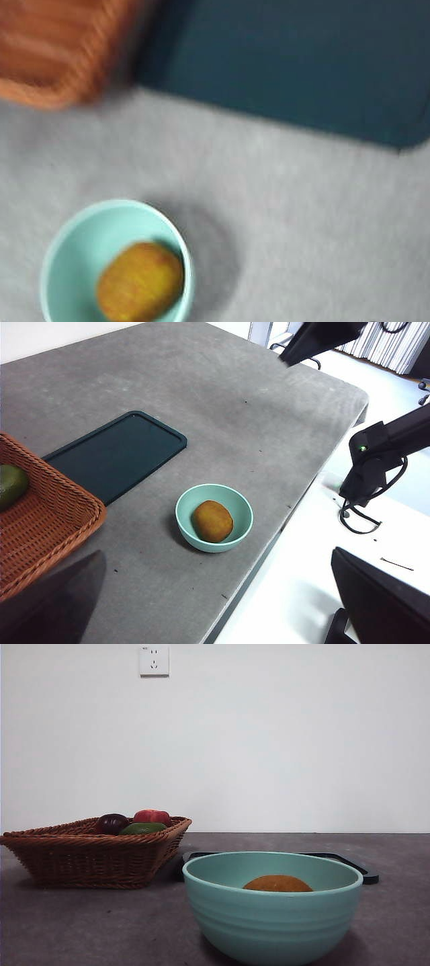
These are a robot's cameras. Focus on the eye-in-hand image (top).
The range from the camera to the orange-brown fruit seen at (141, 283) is 34.9 cm.
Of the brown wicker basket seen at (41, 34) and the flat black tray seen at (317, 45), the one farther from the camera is the brown wicker basket.
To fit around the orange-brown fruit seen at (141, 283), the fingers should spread 6.8 cm.
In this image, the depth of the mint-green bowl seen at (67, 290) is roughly 37.7 cm.
